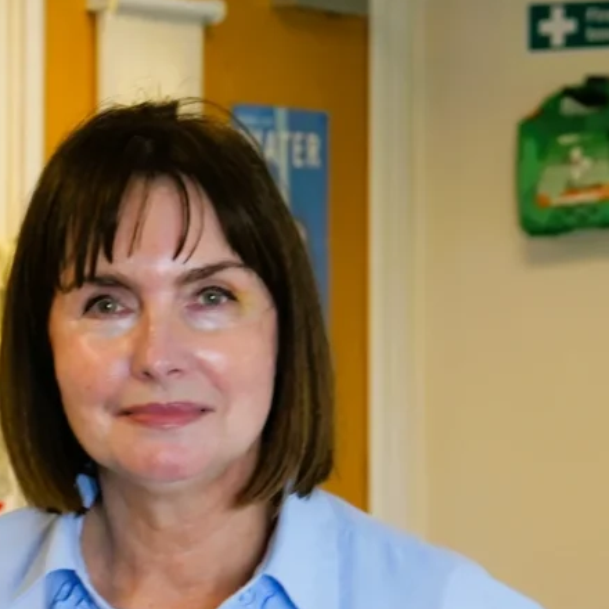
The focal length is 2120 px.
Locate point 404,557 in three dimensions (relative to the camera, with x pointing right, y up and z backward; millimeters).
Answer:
(67, -168, -1409)

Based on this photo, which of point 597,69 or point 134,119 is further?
point 597,69

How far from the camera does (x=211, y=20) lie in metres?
3.25

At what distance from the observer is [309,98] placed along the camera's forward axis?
3480 millimetres

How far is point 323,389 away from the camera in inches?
58.6

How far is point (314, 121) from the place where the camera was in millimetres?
3487

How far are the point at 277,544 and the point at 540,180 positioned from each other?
2.19 metres

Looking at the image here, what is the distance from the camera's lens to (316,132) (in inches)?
137

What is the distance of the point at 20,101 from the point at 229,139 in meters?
1.50

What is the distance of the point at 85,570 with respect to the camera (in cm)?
147

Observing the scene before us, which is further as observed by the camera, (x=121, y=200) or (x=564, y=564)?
(x=564, y=564)

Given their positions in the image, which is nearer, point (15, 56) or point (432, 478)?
point (15, 56)

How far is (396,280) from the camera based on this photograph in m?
3.64

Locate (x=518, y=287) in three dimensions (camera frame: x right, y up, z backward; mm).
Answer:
(357, 28, -3584)

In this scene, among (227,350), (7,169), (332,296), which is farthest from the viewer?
(332,296)

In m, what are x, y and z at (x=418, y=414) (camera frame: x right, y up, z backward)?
(0.20, -0.19, -3.67)

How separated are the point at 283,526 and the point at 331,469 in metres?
0.09

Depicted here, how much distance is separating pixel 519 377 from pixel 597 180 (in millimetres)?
354

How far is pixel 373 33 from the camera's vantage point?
361 cm

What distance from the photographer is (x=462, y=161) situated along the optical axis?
364 centimetres

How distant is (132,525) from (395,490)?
2.18m

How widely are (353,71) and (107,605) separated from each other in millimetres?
2228

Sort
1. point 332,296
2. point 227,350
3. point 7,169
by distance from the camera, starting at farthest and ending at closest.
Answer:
1. point 332,296
2. point 7,169
3. point 227,350
